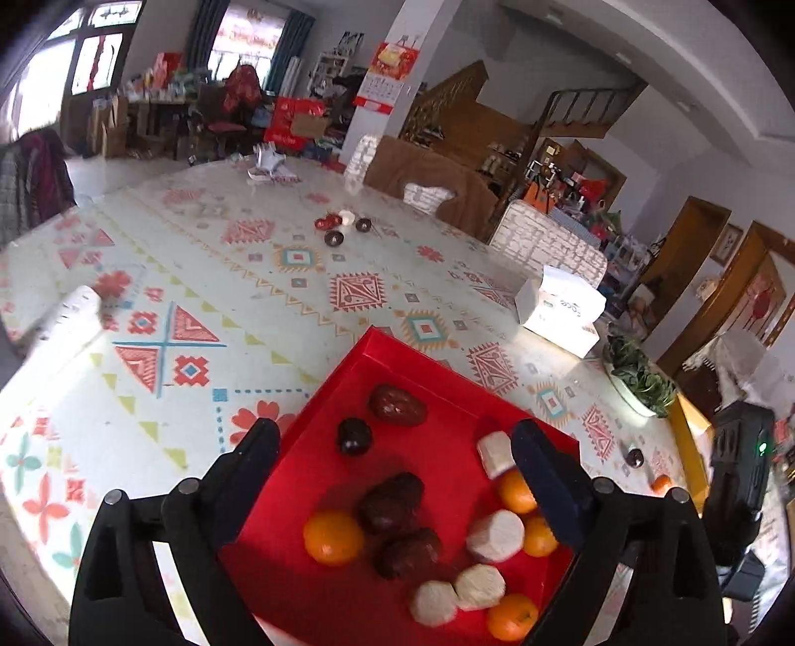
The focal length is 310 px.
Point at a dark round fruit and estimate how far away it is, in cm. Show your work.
Position in the image: (354, 436)
Opposite edges: (337, 436), (372, 436)
Size in the image = 372 − 337 = 35 px
Physical size ≈ 2.4 cm
Distance = focal length × physical size ÷ size in the image = 310 × 2.4 ÷ 35 = 21.3 cm
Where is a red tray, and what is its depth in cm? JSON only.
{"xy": [453, 400], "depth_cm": 27.3}
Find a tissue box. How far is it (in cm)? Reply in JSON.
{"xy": [542, 312], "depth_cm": 42.0}
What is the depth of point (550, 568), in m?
0.170
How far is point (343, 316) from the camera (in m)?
0.316
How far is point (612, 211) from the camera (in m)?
3.623
